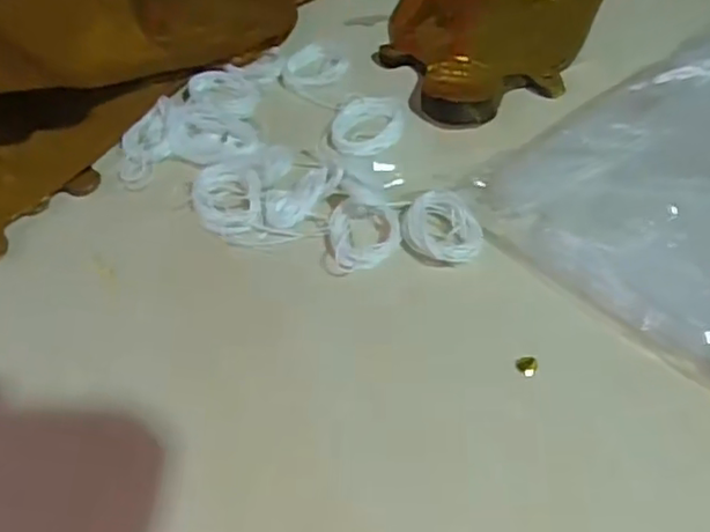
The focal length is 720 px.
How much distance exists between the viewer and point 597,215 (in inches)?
12.96

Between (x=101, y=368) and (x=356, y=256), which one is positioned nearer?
(x=101, y=368)

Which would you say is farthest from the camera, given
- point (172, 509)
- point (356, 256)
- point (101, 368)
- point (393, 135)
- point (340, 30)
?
point (340, 30)

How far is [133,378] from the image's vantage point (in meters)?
0.295

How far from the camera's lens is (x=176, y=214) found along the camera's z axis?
35.2cm

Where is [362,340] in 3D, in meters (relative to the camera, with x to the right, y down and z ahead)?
(0.003, 0.032, 0.306)

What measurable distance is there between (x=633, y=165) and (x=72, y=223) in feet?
0.884

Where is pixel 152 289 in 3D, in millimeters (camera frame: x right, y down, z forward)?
(-92, 11, 324)

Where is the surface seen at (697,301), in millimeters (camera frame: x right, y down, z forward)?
(140, 14, 294)

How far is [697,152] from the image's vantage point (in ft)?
1.086

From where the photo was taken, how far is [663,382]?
29.0 centimetres

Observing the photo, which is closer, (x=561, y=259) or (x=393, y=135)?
(x=561, y=259)

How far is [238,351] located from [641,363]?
167 mm

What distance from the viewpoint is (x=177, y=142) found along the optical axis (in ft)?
1.230

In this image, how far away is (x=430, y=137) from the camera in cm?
38.2

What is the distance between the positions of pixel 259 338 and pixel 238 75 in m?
0.174

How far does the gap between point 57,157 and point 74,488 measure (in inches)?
7.75

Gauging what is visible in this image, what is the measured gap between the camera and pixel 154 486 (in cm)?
26.4

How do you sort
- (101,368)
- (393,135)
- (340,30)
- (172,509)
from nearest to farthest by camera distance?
(172,509) < (101,368) < (393,135) < (340,30)

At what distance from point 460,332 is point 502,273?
0.036 meters

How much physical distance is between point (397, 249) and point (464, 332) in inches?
2.04

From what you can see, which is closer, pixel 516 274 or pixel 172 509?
pixel 172 509

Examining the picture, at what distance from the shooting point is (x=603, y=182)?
1.108 ft
